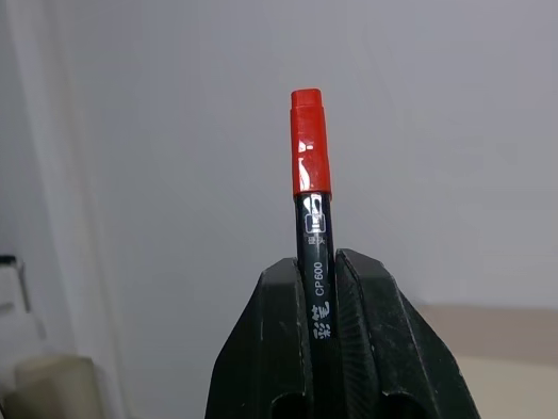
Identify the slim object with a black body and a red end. It is a marker pen.
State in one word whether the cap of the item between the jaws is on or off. On
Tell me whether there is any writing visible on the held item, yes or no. Yes, there is.
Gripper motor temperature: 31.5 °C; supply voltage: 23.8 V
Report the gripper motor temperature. 31.5 °C
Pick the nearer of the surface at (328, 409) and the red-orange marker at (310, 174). surface at (328, 409)
